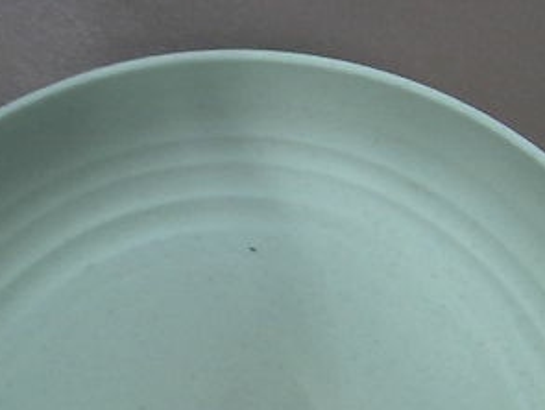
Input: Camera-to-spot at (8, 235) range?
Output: about 20.6 centimeters
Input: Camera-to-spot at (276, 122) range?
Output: about 21.5 centimeters
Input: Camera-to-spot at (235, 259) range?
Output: about 21.8 centimeters
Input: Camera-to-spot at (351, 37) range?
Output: about 23.8 centimeters
